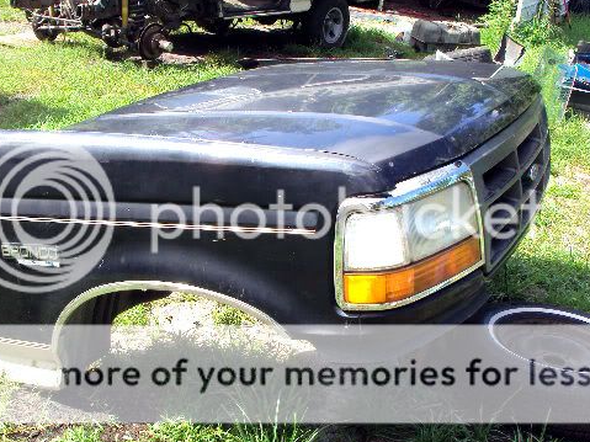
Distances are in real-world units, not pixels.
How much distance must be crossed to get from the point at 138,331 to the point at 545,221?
2832 millimetres

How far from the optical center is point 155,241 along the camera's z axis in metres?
2.22

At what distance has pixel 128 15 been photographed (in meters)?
8.82

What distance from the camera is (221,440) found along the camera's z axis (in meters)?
2.59

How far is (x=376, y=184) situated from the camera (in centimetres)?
202

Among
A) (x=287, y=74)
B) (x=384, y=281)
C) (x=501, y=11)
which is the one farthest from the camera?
(x=501, y=11)

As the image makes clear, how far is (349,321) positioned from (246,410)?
772mm

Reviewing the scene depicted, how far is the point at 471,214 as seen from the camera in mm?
2270

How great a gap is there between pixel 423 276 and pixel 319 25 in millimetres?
9099

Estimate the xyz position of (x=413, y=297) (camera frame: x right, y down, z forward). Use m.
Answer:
(0.33, 0.21, 2.13)

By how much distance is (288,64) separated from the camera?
389cm

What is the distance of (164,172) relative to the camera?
2172mm

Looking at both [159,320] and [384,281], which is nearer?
[384,281]

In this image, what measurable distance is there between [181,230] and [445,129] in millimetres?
868

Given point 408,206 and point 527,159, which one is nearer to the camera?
point 408,206

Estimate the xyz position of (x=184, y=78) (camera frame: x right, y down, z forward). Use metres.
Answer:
(-1.22, -1.57, 8.29)

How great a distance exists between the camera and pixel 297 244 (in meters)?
2.09

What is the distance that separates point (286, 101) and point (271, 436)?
120 cm

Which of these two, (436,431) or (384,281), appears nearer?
(384,281)

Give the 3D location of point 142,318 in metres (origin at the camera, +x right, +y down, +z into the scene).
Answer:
(-0.72, 0.46, 3.51)

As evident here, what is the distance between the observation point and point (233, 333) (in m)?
3.37

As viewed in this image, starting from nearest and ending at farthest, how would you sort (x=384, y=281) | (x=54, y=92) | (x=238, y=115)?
(x=384, y=281)
(x=238, y=115)
(x=54, y=92)

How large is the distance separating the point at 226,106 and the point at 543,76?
193 inches
